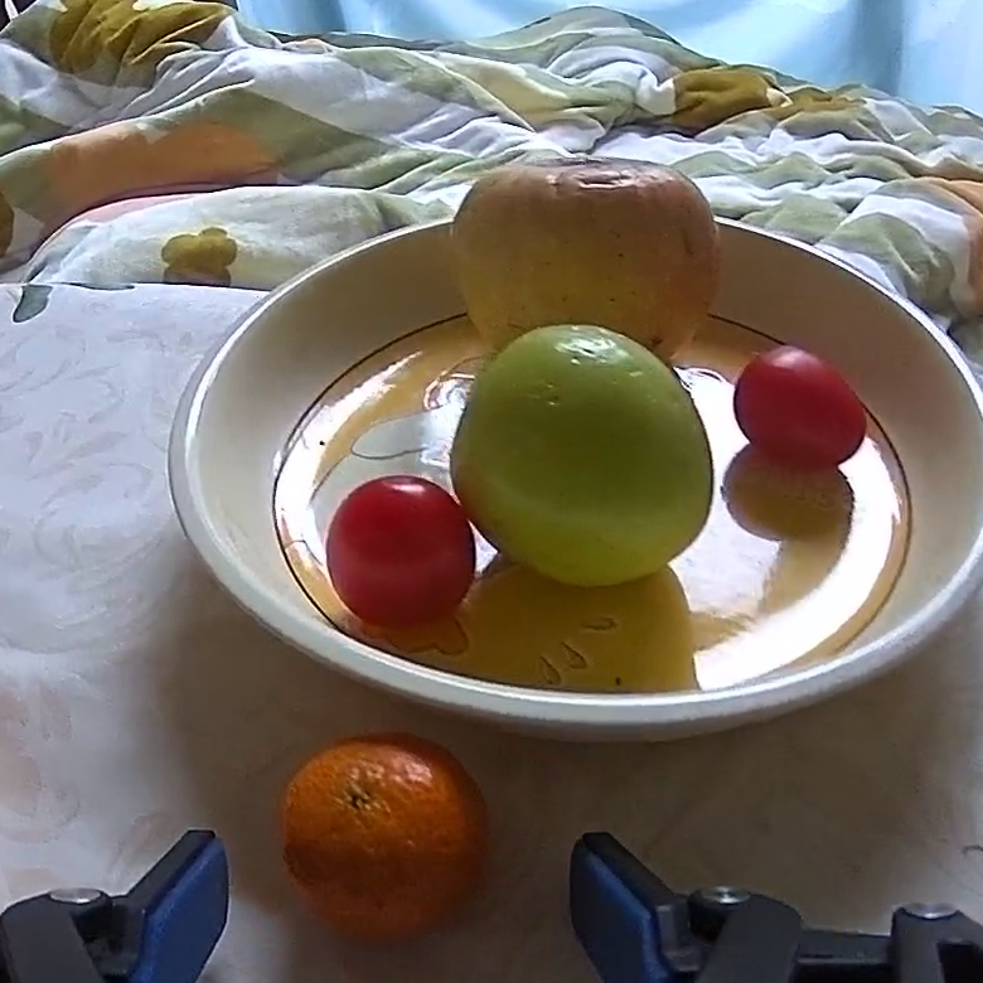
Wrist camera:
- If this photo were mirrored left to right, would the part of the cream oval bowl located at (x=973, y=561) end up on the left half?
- yes
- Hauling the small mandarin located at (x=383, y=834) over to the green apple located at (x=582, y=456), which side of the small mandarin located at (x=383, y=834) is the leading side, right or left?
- right
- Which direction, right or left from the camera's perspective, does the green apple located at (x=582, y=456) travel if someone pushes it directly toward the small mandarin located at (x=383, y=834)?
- left
